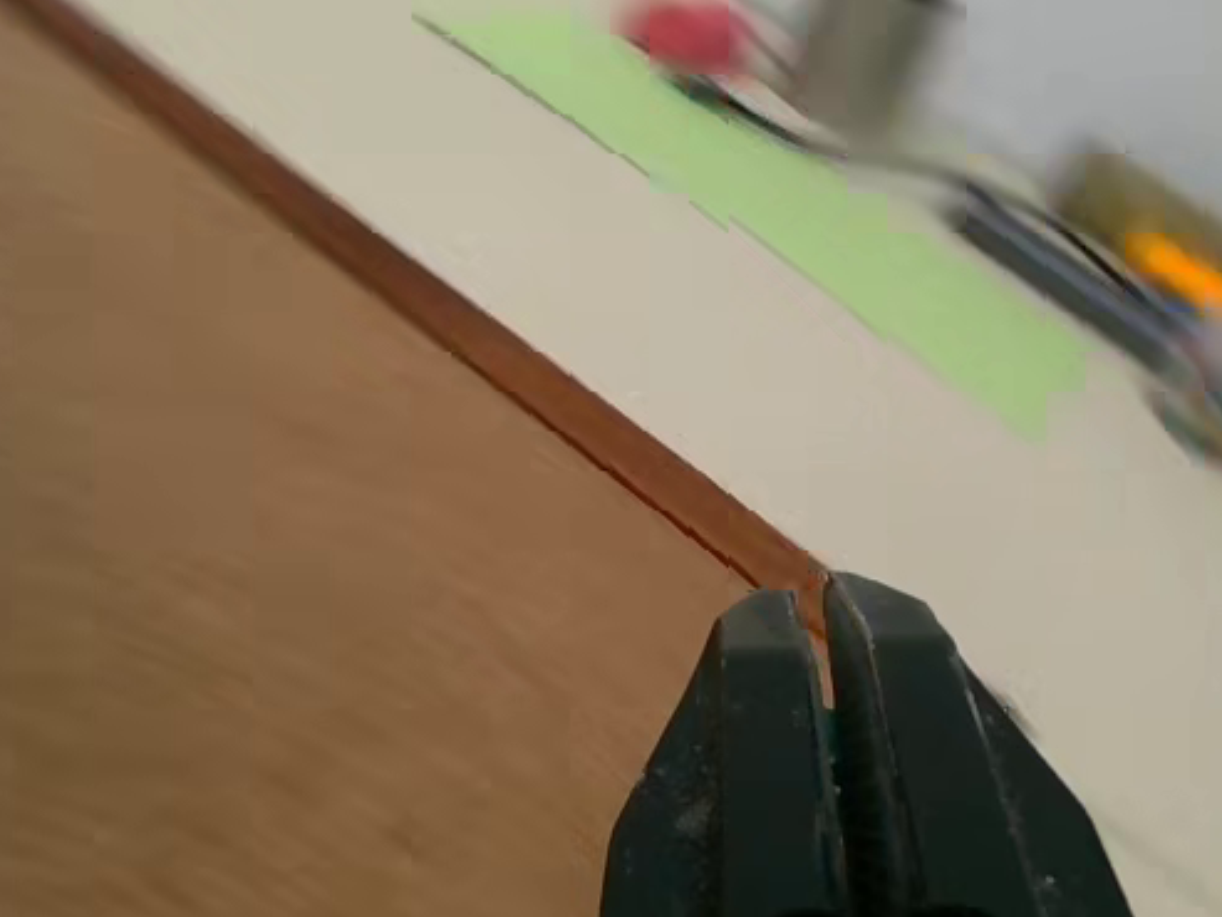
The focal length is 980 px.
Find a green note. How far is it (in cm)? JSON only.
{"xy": [923, 293], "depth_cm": 41.1}
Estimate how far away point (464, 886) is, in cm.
14.8
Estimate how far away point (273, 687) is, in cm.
15.9
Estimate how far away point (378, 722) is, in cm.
16.2
